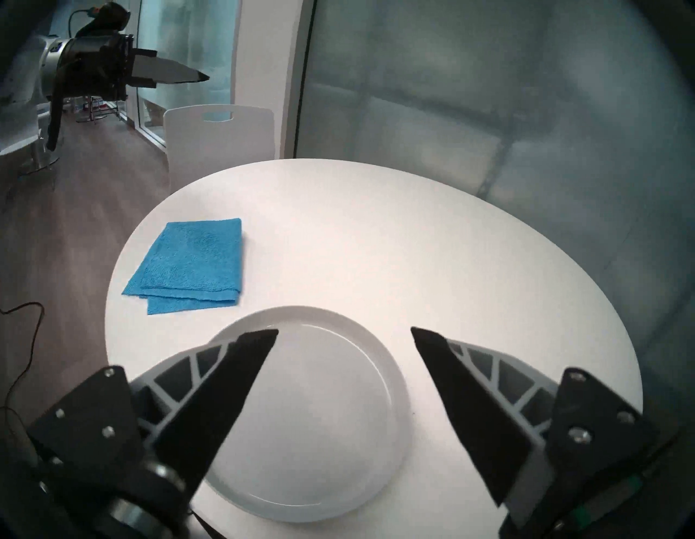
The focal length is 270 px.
- So how far away from us is the spot at (405, 270) in this picture in millimetres?
- 410 mm
- depth of the spot at (178, 275)
Measure in millimetres.
- 298 mm
- Depth to the spot at (114, 81), please. Measure in millimetres.
- 218 mm
- Of the spot at (466, 163) and the spot at (318, 85), which has the smaller depth?
- the spot at (466, 163)
- is the spot at (559, 357) further away than 180 mm from cam
- yes
